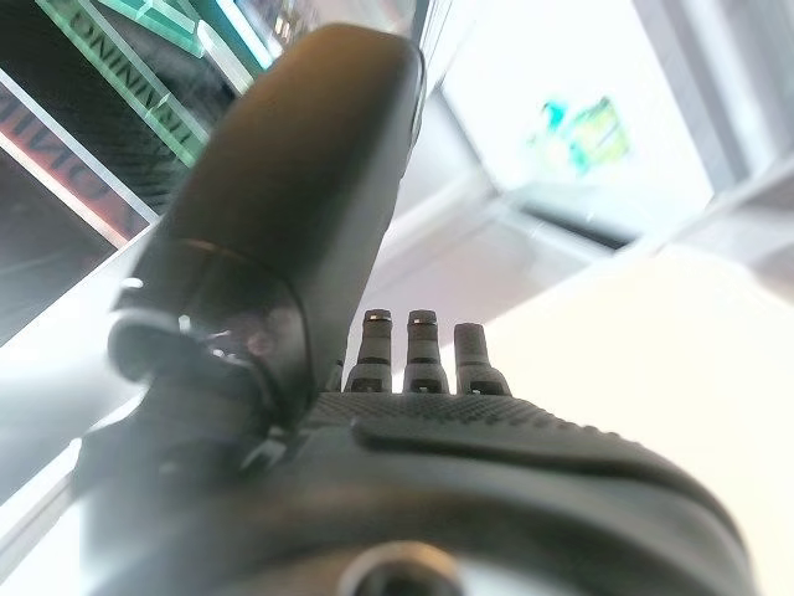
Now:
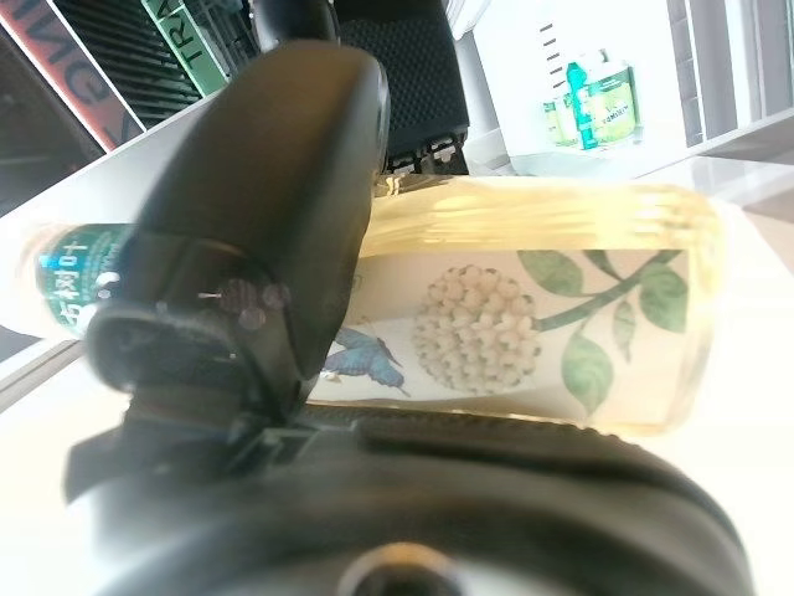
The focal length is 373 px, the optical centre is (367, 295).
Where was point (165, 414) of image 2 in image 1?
moved
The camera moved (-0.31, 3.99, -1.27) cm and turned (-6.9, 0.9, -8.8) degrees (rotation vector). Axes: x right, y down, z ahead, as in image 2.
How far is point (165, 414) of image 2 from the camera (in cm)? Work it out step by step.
Same point in image 1: it moved, so can't triangulate
Estimated depth ~ 5.7 cm
